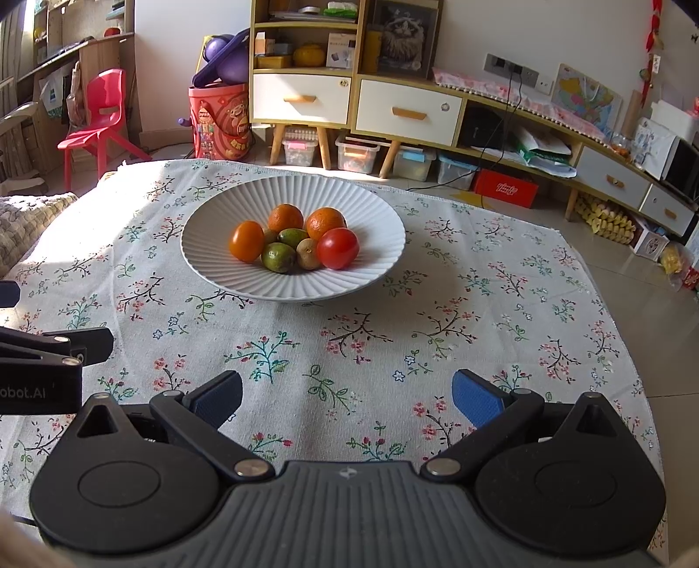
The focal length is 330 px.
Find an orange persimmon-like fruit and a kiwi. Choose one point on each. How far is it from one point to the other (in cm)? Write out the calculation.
Orange persimmon-like fruit: at (246, 240), depth: about 27.7 cm
Kiwi: at (308, 254), depth: about 28.7 cm
Difference in the image plane: about 5.7 cm
Depth difference = 28.7 - 27.7 = 1.0 cm
Total distance = sqrt(difference in the image plane^2 + depth difference^2) = sqrt(5.7^2 + 1.0^2) = 5.8 cm
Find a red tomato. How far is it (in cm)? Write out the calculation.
Position in the image: (337, 248)
Edge pixels: (322, 265), (354, 233)
Size in pixels = sqrt((354 - 322)^2 + (265 - 233)^2) = 45 px
Real size: about 3.9 cm
Distance from the camera = focal length * real size / size in pixels = 330 * 3.9 / 45 = 28.6 cm
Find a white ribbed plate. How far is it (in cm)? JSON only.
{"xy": [210, 219], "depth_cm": 31.0}
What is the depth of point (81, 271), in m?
0.275
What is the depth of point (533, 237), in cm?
43.4
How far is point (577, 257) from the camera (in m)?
0.422
